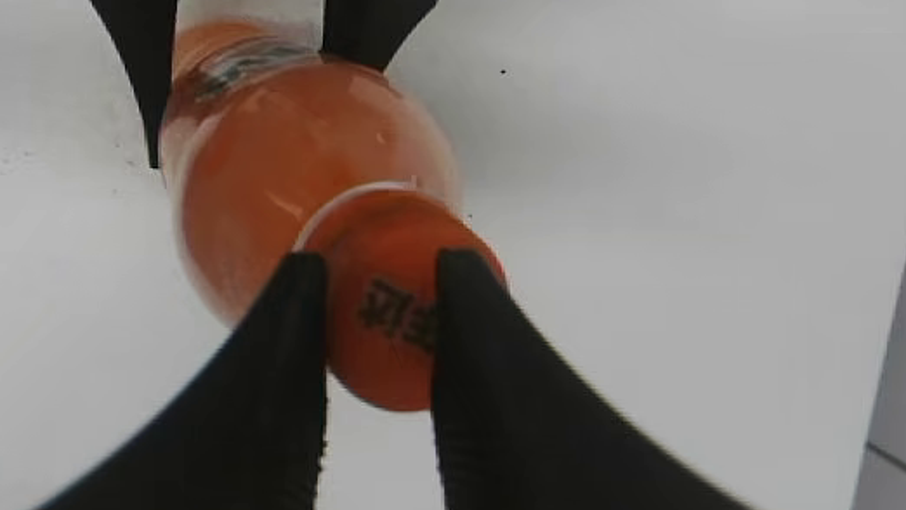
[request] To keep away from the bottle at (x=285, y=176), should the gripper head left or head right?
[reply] right
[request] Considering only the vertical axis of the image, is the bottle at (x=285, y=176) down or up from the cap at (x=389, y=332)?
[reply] up
